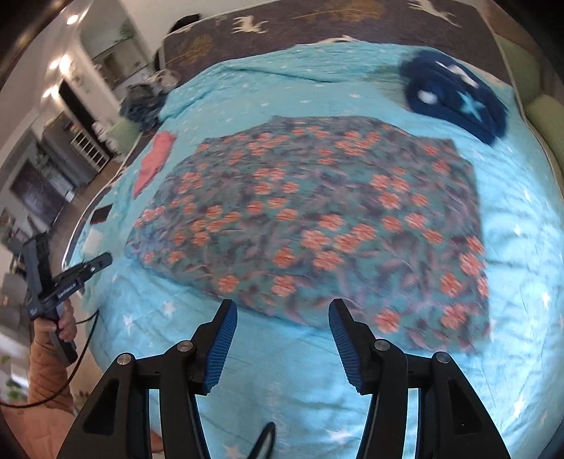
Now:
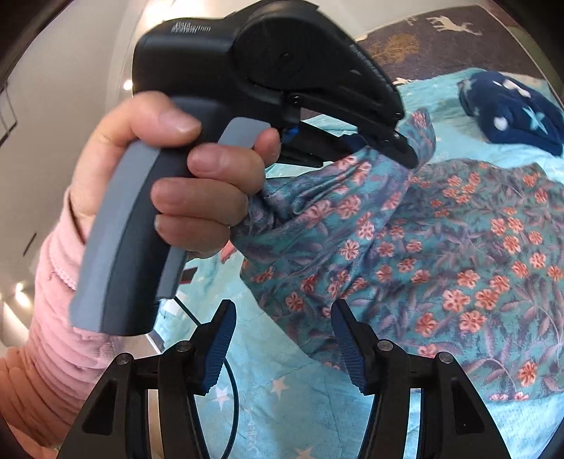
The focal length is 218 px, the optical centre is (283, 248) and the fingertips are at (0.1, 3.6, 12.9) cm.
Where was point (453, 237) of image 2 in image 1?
[328, 183]
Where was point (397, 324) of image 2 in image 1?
[258, 254]
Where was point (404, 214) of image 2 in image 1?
[290, 158]
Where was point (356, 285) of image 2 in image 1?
[229, 217]
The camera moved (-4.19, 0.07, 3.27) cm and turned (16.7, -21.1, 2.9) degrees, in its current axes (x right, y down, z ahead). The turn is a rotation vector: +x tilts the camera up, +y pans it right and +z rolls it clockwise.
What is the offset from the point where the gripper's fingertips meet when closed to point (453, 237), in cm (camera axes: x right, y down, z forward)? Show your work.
Same point in image 1: (328, 183)
Lens distortion: too large to triangulate
Depth by eye ~ 16.4 cm
Right of the camera ~ 16.5 cm
Down from the camera ~ -1.0 cm
From the fingertips = (right, down, depth) - fingertips = (16.5, -1.0, 16.4) - (0.1, 3.6, 12.9) = (16.4, -4.6, 3.5) cm
If I closed now, would that point be between the fingertips? no
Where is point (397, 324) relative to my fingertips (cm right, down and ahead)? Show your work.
Same point in image 1: (258, 254)
Lens distortion: too large to triangulate
Depth by eye ~ 15.1 cm
Right of the camera ~ 9.3 cm
Down from the camera ~ 6.1 cm
From the fingertips = (right, down, depth) - fingertips = (9.3, 6.1, 15.1) - (0.1, 3.6, 12.9) = (9.2, 2.5, 2.2) cm
If I closed now, would that point be between the fingertips? no
